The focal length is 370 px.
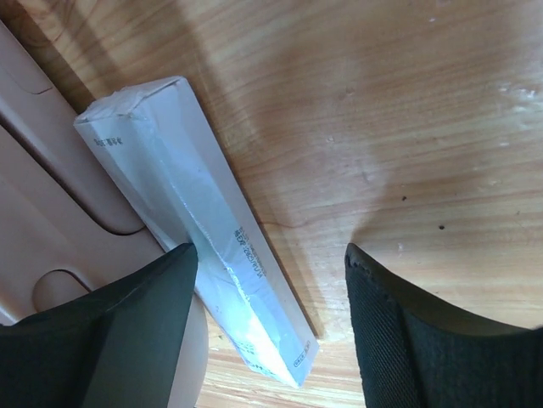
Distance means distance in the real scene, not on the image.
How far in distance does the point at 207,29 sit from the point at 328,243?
0.305 feet

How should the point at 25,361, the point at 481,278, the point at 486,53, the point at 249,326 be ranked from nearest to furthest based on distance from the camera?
the point at 25,361 → the point at 486,53 → the point at 481,278 → the point at 249,326

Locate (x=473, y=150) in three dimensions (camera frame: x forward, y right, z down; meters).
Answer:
(0.104, 0.059, -0.016)

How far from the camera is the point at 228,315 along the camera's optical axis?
0.170 m

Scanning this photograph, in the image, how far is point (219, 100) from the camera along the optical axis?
12.7cm

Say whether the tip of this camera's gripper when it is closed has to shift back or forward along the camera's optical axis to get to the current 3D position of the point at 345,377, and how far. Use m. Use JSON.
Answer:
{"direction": "forward", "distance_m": 0.080}

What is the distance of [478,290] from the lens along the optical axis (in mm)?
139

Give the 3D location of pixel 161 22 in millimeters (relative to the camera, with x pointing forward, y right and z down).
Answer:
(116, -35, -58)

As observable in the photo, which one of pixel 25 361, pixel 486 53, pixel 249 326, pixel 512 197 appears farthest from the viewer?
pixel 249 326

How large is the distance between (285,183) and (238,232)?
0.027m

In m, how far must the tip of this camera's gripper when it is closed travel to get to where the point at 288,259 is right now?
0.026

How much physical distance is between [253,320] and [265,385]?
0.158 meters

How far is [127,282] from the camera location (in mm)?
101

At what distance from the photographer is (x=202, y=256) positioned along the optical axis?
146mm

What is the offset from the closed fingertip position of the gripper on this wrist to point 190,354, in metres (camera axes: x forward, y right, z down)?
(0.011, -0.034, 0.047)

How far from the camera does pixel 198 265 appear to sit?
5.98 inches

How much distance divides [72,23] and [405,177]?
12.8cm

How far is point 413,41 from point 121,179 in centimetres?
10.7

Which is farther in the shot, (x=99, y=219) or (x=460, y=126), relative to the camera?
(x=99, y=219)

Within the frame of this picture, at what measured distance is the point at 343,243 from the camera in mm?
151

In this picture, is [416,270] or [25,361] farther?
[416,270]

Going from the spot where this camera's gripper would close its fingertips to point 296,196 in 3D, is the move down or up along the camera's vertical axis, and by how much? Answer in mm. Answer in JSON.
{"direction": "up", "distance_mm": 22}

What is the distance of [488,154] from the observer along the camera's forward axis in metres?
0.103

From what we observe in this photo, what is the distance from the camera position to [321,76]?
0.353 feet

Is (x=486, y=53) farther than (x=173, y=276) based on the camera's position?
No

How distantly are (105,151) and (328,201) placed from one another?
8.2 centimetres

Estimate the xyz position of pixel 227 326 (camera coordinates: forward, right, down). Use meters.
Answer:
(0.178, -0.021, 0.059)
